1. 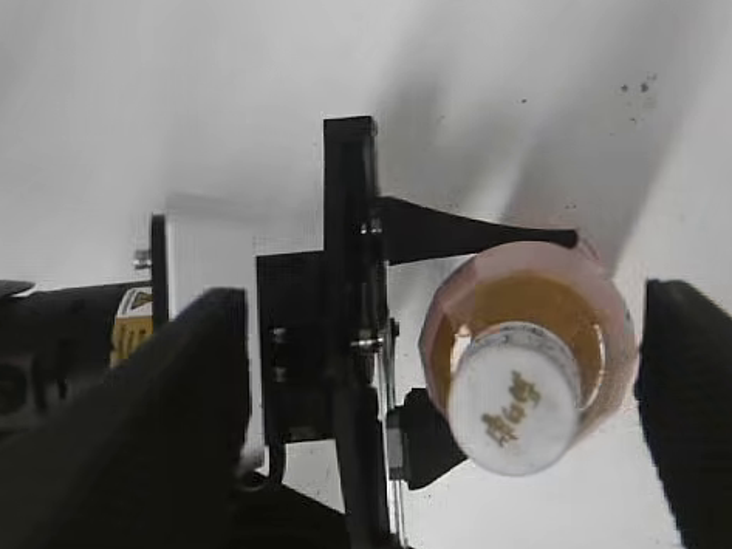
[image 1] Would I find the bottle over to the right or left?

right

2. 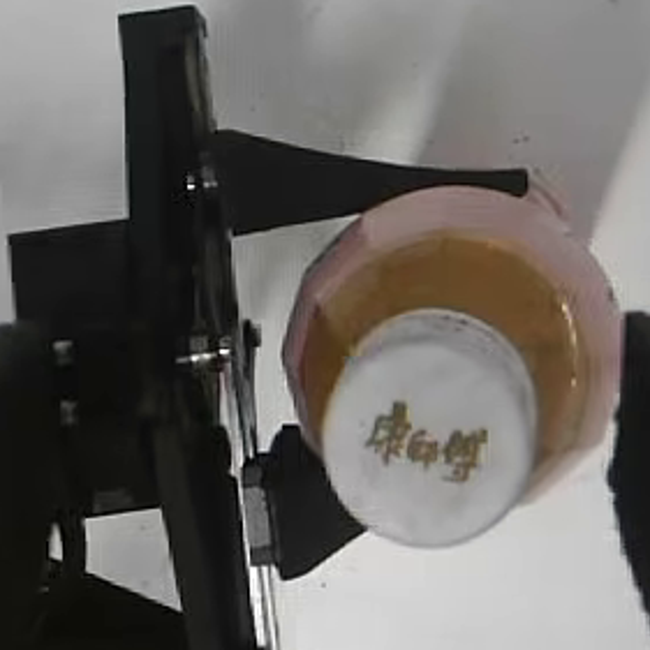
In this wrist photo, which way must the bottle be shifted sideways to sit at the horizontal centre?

left

